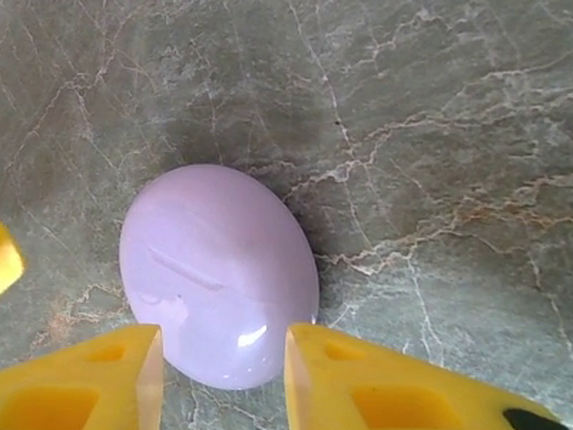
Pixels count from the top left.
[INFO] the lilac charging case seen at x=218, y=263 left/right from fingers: left by 0.1 centimeters
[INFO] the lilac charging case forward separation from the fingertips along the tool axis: 1.9 centimeters
